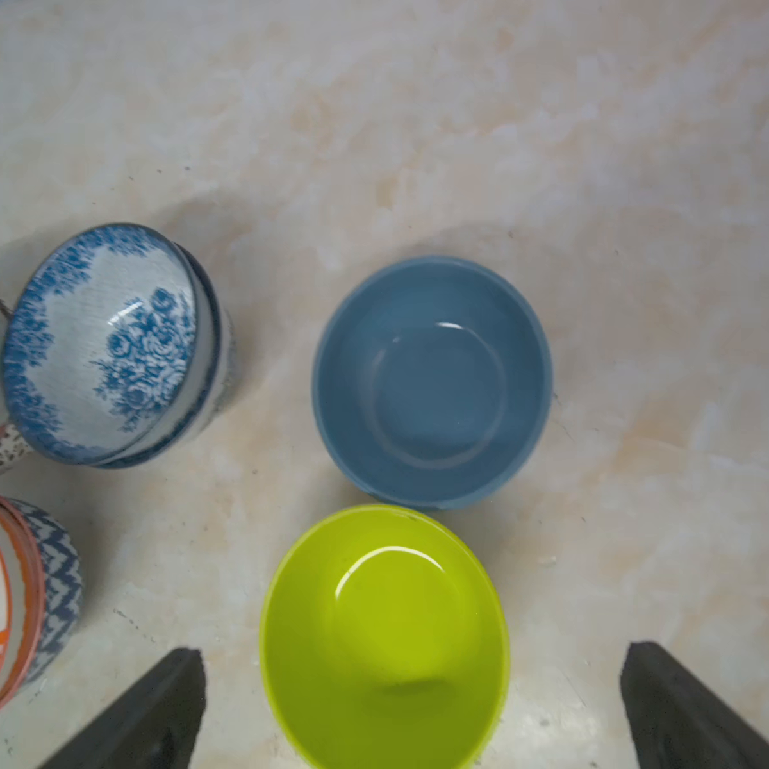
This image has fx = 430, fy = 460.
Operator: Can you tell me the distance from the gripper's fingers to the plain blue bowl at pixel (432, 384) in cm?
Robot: Around 15.7 cm, I'd say.
